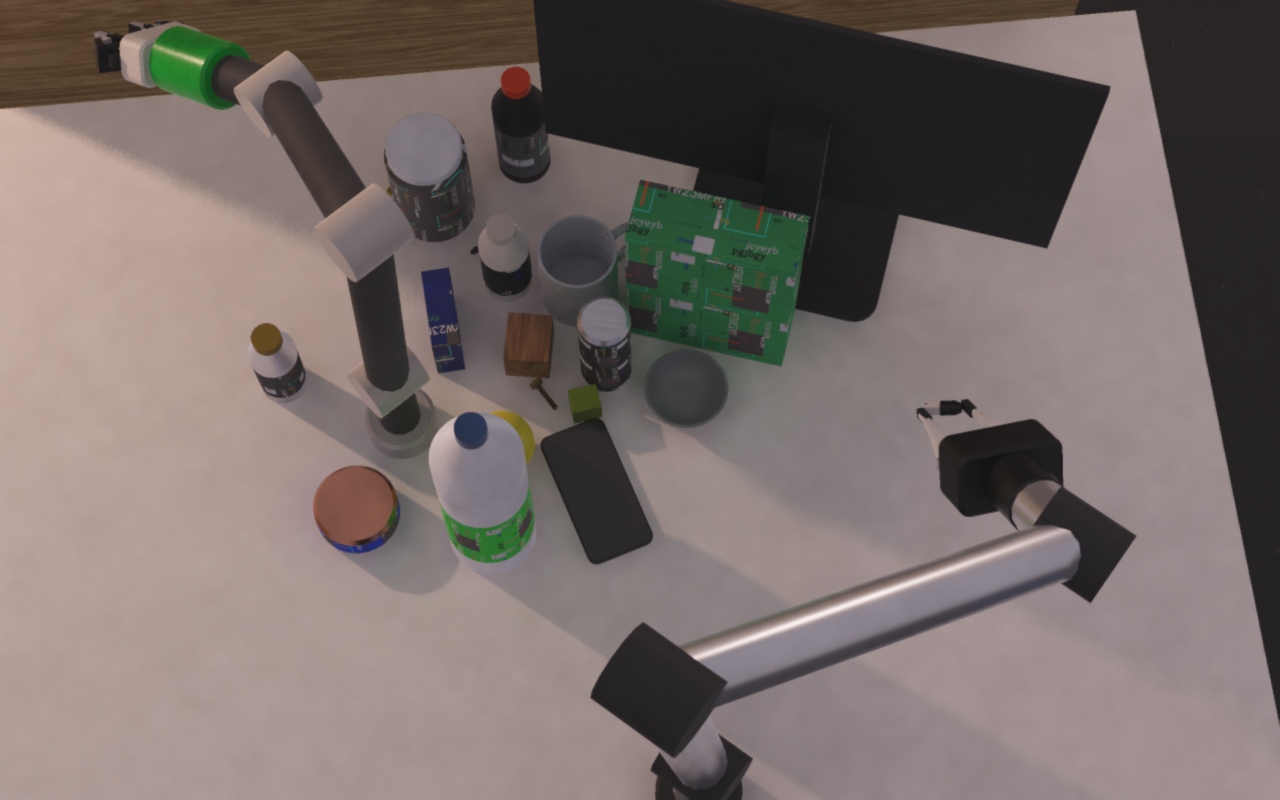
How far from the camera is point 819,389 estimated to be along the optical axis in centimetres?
232.3

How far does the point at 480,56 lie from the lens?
9.073 ft

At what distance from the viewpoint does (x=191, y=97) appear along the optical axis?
2.092 m

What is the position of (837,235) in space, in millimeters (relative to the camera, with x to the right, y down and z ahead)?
(210, -175, 2375)

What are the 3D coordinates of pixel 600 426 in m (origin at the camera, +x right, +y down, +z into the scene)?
(-0.041, 0.027, 2.301)

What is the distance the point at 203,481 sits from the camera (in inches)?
90.14

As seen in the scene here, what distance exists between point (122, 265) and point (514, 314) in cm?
43.1

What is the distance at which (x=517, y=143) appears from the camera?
2.321 meters

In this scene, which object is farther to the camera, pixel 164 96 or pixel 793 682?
pixel 164 96

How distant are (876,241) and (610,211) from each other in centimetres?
28.6

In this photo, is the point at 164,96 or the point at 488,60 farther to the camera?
the point at 488,60

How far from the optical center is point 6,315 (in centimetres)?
235.6

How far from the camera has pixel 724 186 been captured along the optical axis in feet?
7.859

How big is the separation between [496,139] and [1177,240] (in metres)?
0.732

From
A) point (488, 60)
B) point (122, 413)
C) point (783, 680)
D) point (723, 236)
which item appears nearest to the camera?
point (783, 680)

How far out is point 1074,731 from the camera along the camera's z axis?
2.195 metres

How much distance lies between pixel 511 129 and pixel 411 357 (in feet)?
0.944
